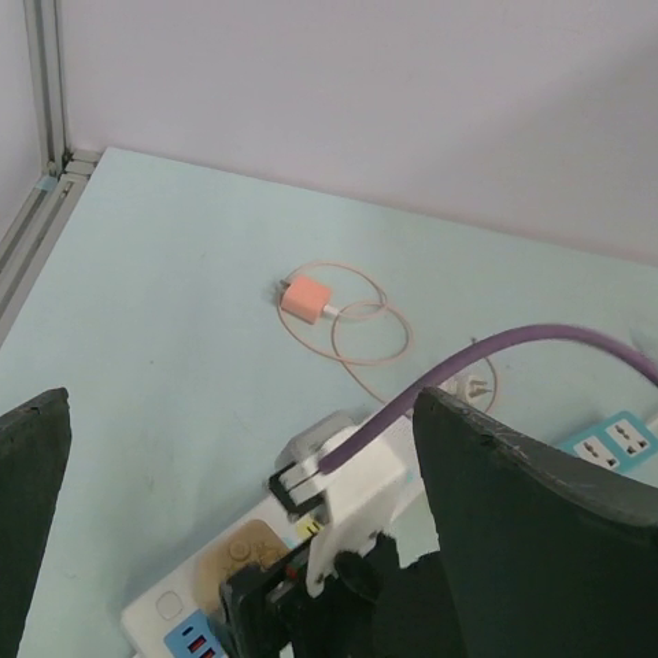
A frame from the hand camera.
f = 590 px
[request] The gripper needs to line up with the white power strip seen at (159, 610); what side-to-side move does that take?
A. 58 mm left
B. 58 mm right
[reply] A
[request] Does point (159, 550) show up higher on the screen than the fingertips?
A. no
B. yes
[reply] A
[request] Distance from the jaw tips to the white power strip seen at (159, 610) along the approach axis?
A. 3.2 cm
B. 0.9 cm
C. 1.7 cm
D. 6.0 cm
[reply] A
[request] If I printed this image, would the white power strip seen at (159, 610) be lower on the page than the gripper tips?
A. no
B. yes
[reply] B
